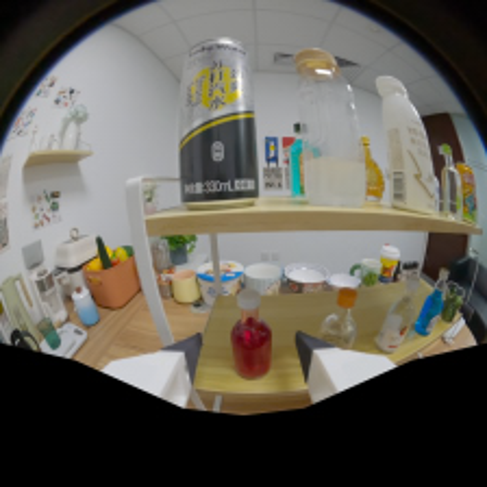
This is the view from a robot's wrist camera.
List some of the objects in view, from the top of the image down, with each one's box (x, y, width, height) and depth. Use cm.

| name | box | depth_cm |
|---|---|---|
| black silver soda can | [178, 37, 81, 172] | 9.6 |
| clear glass bottle | [294, 48, 71, 159] | 10.3 |
| clear glass bottle | [289, 124, 15, 74] | 21.6 |
| clear glass bottle | [361, 137, 24, 65] | 20.1 |
| green potted plant | [163, 235, 35, 30] | 127.5 |
| orange basket | [83, 257, 58, 52] | 48.2 |
| beige cup | [172, 270, 28, 32] | 55.3 |
| white bowl | [328, 274, 33, 15] | 58.9 |
| clear glass bottle | [320, 287, 37, 63] | 14.0 |
| glass bottle orange cap | [337, 287, 20, 22] | 13.8 |
| red liquid bottle | [230, 289, 42, 89] | 14.4 |

